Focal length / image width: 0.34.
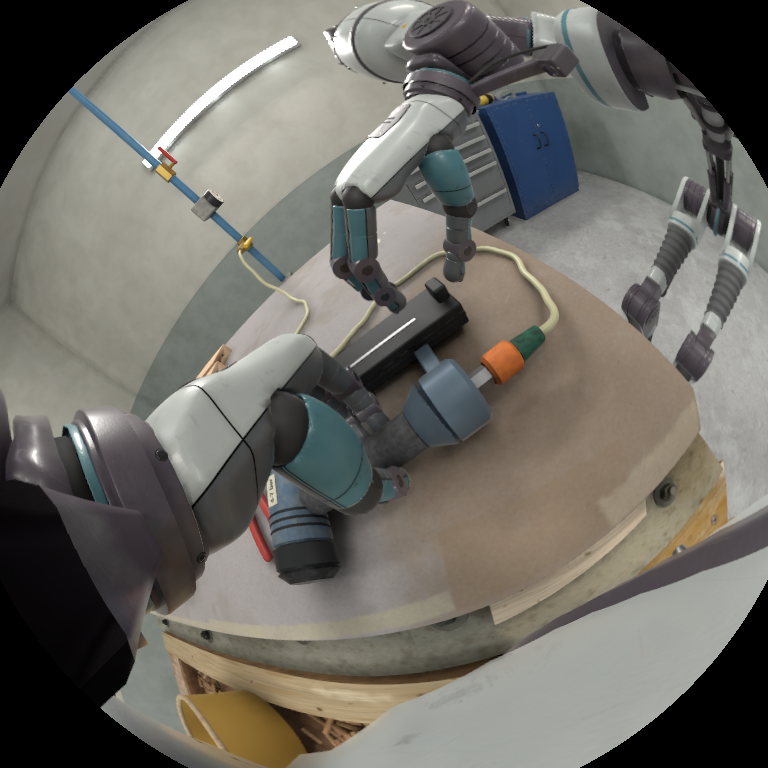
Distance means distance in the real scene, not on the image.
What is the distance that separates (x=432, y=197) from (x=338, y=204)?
55.16 inches

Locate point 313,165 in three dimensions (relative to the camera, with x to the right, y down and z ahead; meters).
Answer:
(-0.455, -1.411, 1.216)

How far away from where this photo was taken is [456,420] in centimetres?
17.2

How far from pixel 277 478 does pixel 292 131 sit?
188.9cm

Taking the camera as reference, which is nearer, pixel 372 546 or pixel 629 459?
pixel 629 459

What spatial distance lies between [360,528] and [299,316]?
42.5 centimetres

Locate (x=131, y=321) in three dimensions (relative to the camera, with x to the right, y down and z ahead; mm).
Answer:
(-2080, -515, 1372)

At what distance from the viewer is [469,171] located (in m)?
1.122

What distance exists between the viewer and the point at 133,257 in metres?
1.083

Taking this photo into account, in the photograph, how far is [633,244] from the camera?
0.898 meters

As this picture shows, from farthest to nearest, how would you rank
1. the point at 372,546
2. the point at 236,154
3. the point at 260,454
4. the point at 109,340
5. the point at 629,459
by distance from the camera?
the point at 109,340 > the point at 236,154 > the point at 372,546 > the point at 629,459 > the point at 260,454

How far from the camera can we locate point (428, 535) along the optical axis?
18.8 cm

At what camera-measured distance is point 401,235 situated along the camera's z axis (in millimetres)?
452

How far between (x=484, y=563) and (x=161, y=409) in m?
0.215

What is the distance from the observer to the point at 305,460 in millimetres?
93

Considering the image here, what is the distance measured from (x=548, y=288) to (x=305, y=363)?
26.0 centimetres

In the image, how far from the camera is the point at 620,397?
0.489ft

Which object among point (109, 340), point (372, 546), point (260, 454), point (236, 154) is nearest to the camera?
point (260, 454)

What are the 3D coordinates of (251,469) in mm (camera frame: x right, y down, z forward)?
(-41, 26, 70)

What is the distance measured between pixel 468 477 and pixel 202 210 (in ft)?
2.662

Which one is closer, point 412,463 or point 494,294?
point 412,463

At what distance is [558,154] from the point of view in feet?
3.477
